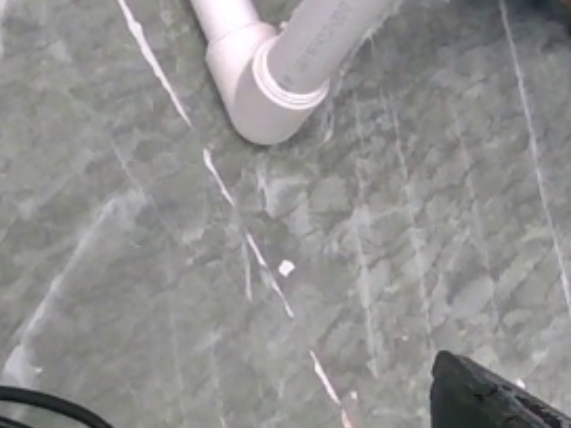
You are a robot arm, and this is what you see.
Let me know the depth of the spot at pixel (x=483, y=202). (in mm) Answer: About 442 mm
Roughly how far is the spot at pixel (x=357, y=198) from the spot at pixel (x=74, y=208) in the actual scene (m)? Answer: About 0.129 m
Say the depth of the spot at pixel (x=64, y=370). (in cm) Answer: About 34.4 cm
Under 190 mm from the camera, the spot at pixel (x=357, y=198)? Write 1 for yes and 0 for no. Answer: 0
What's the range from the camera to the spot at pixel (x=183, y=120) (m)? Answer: About 0.401 m
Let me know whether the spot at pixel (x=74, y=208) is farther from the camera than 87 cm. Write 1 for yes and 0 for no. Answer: 0
